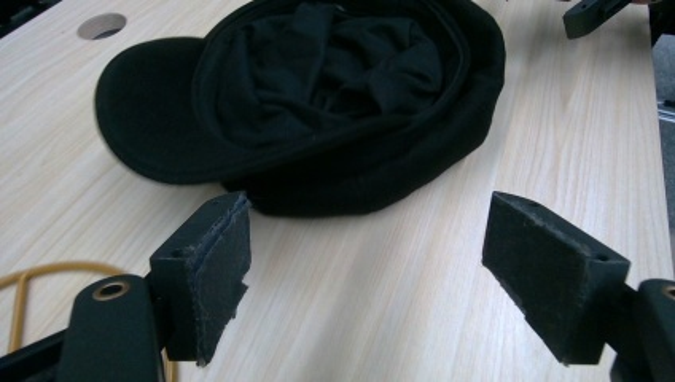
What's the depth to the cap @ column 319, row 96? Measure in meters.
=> 0.270 meters
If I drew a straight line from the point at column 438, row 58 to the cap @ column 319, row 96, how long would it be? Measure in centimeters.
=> 9.4 centimeters
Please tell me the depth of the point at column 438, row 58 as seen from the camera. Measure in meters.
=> 0.259 meters
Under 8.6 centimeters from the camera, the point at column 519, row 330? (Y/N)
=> N
